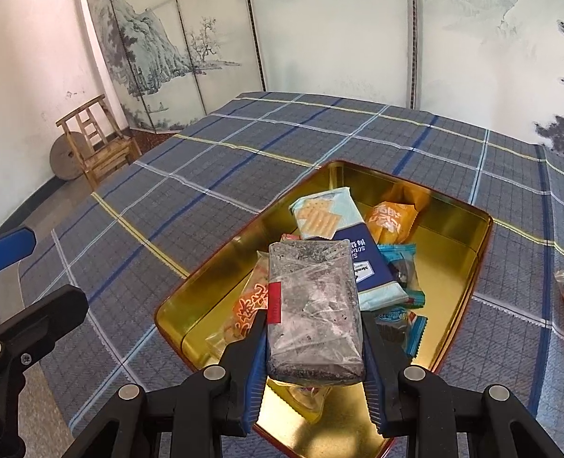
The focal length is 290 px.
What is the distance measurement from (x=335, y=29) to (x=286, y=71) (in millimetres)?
225

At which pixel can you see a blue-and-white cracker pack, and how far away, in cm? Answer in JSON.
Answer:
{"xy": [335, 224], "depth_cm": 23.7}

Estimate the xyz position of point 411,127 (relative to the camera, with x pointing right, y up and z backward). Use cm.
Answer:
(22.0, 17.9, -44.4)

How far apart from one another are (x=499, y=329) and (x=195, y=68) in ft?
4.468

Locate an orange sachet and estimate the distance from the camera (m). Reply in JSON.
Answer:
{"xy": [389, 219], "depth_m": 0.237}

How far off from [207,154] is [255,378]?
0.448 m

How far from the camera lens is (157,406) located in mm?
67

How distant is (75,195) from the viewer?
209.3 centimetres

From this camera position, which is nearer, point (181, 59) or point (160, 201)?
point (160, 201)

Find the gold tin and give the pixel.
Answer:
(476, 248)

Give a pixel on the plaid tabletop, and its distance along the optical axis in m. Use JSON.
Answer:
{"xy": [226, 150], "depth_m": 0.473}

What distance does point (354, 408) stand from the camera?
0.163m

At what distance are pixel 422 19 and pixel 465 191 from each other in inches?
18.53

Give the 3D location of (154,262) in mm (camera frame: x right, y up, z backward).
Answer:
(-144, -36, -303)

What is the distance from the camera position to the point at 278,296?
0.110 meters

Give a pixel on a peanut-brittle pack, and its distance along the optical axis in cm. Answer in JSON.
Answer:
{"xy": [246, 304], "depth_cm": 20.8}

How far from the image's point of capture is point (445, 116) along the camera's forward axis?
23.37 inches

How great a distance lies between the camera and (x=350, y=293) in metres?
0.107

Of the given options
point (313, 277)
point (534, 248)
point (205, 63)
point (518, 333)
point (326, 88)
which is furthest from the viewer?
point (205, 63)

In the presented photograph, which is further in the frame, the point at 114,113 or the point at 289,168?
the point at 114,113

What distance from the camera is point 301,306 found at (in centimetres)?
10.6

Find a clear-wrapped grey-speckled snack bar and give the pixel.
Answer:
[313, 306]

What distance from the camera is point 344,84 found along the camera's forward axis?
0.719m
